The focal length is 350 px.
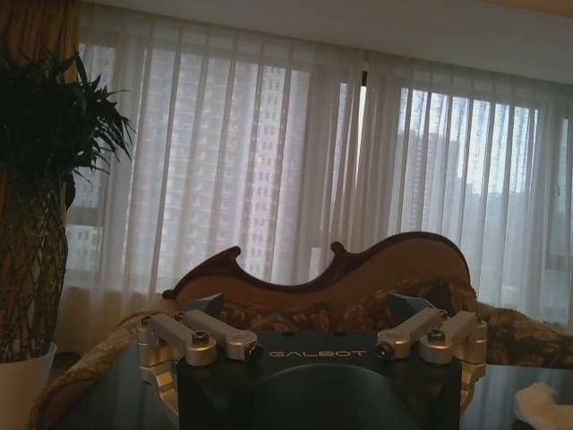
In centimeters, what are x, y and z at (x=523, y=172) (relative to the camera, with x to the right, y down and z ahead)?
(185.7, -36.8, 276.1)

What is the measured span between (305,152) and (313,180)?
20.7 centimetres

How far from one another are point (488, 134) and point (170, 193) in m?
2.431

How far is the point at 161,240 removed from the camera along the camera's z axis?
2387 millimetres

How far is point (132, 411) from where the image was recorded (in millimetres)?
383

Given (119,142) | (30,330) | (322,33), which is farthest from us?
(322,33)

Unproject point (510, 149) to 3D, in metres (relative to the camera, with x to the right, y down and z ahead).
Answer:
(1.750, -0.550, 2.751)

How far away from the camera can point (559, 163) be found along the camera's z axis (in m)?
2.803

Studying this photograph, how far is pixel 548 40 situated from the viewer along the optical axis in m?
2.006

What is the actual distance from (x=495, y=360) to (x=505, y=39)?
5.865ft

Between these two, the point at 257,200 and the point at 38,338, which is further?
the point at 257,200

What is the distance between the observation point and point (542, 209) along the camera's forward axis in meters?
2.778

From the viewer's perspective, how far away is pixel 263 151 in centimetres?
248.6

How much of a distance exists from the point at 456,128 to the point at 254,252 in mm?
1800

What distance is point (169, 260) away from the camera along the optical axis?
2.394 m

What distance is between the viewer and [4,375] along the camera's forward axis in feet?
4.835

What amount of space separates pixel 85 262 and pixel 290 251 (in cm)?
138.5

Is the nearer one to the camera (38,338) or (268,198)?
(38,338)

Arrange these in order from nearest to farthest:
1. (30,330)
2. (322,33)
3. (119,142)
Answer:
(30,330), (119,142), (322,33)

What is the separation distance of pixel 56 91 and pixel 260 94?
1.301m

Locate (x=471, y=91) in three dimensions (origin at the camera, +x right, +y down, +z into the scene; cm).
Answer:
(142.1, -98.7, 271.6)

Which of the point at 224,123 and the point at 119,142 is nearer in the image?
the point at 119,142

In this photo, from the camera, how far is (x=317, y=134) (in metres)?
2.542
